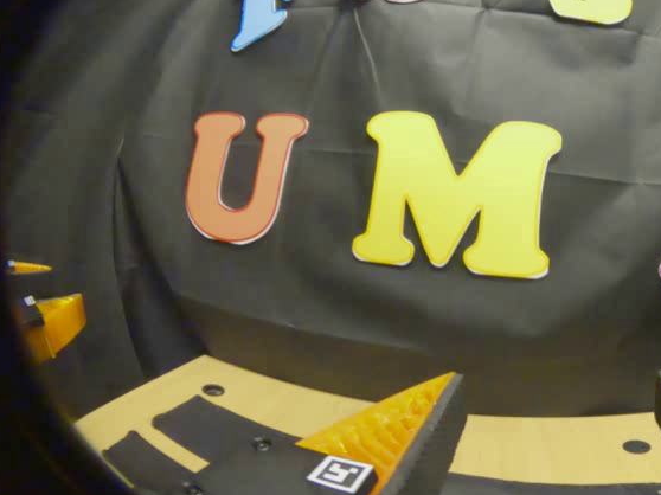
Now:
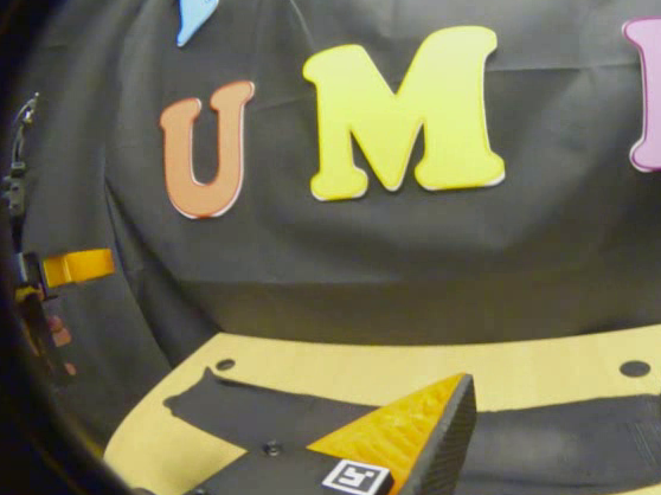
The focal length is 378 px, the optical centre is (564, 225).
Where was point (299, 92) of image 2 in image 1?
[357, 146]
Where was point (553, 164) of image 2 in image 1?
[591, 267]
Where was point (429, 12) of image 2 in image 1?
[501, 98]
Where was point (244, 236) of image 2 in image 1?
[264, 271]
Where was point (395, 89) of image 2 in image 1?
[458, 170]
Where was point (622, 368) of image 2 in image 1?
[625, 446]
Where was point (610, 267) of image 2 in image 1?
[620, 361]
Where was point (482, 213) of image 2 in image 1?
[520, 302]
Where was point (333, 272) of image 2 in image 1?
[356, 332]
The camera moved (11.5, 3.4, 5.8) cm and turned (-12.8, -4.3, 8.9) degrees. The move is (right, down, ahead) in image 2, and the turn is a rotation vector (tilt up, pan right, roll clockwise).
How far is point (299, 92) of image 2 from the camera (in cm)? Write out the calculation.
Same point in image 1: (357, 146)
Lens distortion: too large to triangulate
Depth ~ 50.0 cm
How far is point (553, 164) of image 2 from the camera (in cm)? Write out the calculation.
Same point in image 1: (591, 267)
Lens distortion: too large to triangulate
Depth ~ 59.4 cm
